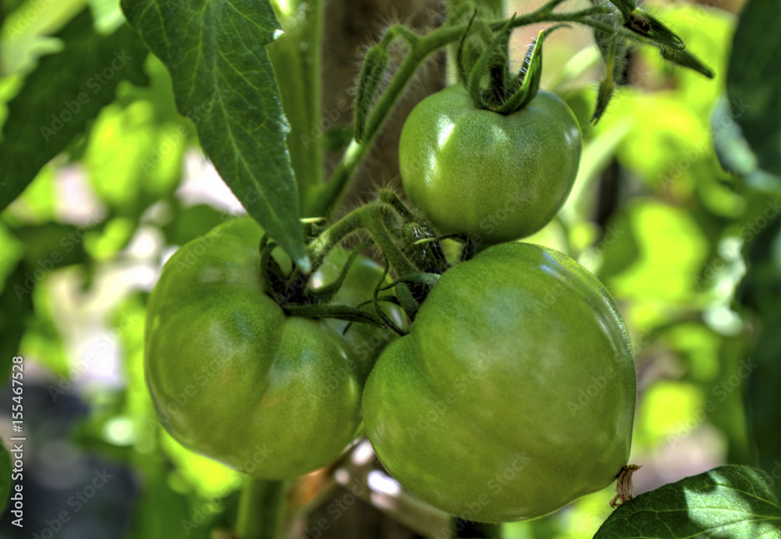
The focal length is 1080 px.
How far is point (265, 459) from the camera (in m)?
0.292
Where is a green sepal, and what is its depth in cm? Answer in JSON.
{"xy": [369, 86], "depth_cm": 29.1}
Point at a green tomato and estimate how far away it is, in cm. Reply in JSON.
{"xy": [506, 388], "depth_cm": 25.2}
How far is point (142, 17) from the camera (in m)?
0.257
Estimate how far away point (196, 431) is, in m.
0.290
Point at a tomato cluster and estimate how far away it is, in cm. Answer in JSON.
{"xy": [450, 353], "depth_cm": 25.7}
